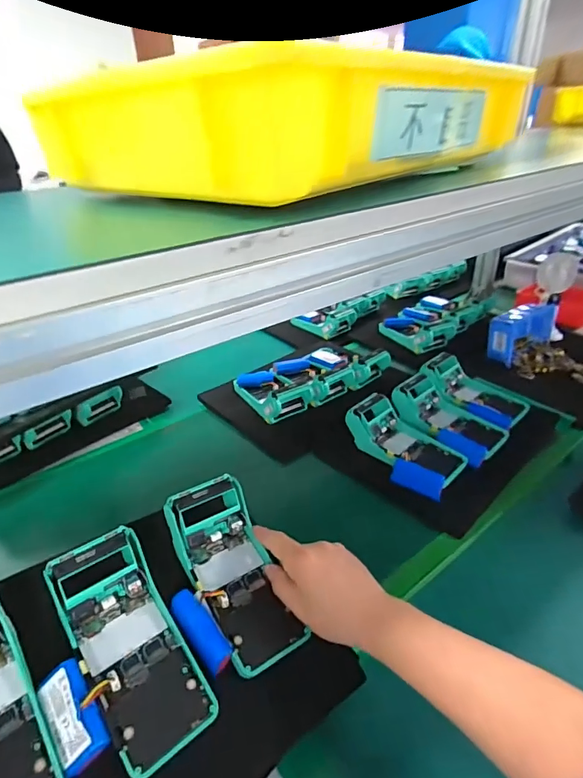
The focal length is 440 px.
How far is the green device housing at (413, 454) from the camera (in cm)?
64.1
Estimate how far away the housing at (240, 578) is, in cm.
42.7
